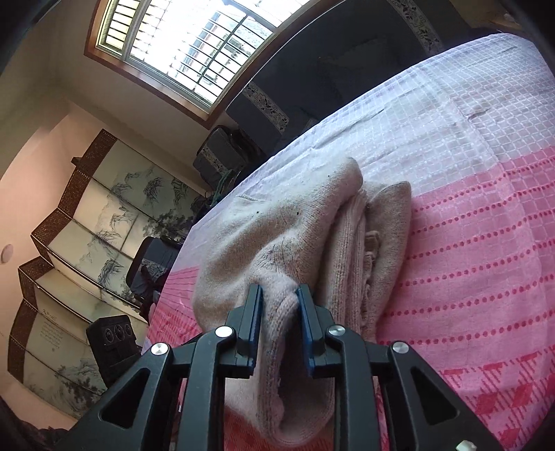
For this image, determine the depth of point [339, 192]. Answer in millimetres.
142 mm

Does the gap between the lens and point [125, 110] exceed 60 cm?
yes

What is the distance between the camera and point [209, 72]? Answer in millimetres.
1336 mm

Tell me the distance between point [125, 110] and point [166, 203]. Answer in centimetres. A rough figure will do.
114 cm

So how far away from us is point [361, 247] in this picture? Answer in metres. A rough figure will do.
0.13 m

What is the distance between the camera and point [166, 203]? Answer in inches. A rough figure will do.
79 in

